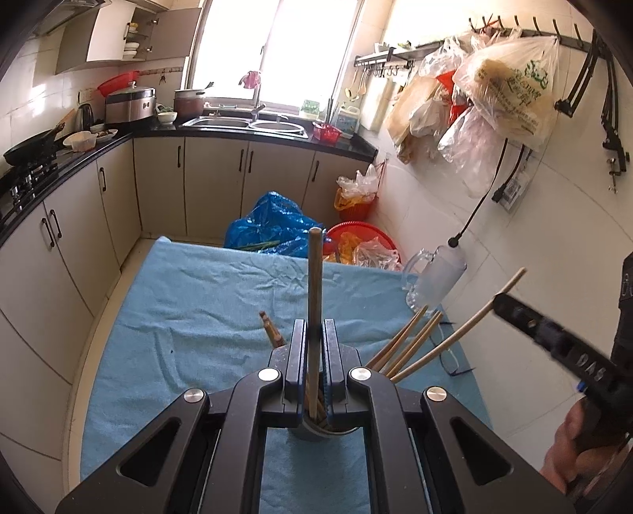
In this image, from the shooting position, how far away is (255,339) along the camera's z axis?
37.3cm

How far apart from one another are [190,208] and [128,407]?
1.350 metres

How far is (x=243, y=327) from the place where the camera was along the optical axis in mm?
382

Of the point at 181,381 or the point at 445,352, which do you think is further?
the point at 445,352

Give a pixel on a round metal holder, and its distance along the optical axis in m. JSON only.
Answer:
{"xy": [325, 432], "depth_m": 0.212}

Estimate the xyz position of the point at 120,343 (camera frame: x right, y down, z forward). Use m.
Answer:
(-0.308, 0.127, 0.280)

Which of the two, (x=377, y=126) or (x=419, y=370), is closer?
(x=419, y=370)

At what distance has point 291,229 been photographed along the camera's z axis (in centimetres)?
75.2

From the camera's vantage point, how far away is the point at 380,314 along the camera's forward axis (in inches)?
19.25

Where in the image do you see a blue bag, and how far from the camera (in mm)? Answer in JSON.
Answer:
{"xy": [273, 225], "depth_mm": 850}

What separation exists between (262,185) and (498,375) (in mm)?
1378

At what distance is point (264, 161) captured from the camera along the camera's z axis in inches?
48.25

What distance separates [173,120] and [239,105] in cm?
57.4

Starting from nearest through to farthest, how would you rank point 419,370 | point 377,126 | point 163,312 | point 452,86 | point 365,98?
point 163,312
point 419,370
point 452,86
point 377,126
point 365,98

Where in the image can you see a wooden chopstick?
[315, 276]

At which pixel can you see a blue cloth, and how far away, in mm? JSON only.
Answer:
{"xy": [206, 300], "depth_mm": 400}

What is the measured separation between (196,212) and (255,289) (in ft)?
3.826

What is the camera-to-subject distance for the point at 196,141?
1.081 m

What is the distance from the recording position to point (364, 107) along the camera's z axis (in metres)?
1.366

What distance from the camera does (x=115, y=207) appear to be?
969 millimetres

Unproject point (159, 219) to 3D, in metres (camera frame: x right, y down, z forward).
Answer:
(-1.024, -0.293, 1.350)
